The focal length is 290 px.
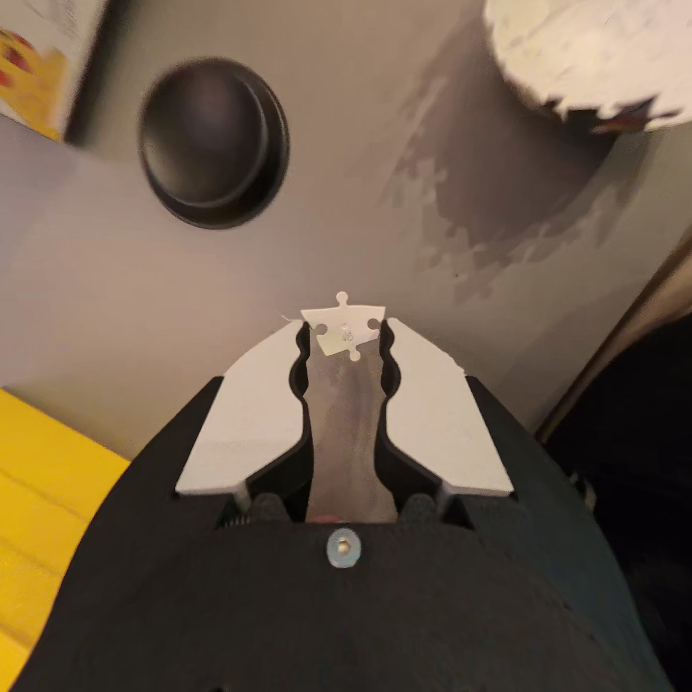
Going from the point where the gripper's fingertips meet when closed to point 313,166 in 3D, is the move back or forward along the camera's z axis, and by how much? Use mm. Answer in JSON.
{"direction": "forward", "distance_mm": 23}

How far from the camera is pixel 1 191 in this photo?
0.623ft

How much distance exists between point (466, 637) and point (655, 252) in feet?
0.662

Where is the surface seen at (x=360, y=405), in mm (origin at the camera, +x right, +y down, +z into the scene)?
(9, 37, 181)

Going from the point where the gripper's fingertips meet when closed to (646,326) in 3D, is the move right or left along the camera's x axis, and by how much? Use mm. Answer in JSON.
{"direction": "right", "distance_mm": 168}

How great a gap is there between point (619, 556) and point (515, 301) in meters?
0.129

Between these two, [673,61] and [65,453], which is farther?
[65,453]

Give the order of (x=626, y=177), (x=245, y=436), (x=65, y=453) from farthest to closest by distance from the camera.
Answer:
(x=65, y=453), (x=626, y=177), (x=245, y=436)

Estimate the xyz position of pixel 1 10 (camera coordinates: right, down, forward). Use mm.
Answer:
(-156, -152, 131)

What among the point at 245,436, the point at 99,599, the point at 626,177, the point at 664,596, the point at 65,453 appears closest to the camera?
the point at 99,599

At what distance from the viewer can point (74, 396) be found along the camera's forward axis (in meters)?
0.206

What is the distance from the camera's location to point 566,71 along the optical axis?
140 millimetres

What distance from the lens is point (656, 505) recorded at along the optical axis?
0.427ft

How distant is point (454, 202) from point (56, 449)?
0.286 metres

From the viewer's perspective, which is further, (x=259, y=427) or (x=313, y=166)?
(x=313, y=166)

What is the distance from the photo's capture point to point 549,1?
0.132 meters

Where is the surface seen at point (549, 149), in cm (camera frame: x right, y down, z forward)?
(10.5, -10.2, 15.0)

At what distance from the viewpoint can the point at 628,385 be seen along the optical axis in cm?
15.9

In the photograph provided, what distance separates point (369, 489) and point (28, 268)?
0.272 m

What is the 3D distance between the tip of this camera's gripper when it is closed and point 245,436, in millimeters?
82

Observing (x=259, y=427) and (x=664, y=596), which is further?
(x=664, y=596)

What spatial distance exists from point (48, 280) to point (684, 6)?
0.367 m

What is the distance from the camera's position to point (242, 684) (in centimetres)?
3.6

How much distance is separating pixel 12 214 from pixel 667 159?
0.383m

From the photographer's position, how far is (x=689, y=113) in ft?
0.323

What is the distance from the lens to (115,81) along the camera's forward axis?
0.563 feet

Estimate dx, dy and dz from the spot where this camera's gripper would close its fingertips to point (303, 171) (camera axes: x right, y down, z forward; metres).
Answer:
(-0.025, -0.090, 0.024)
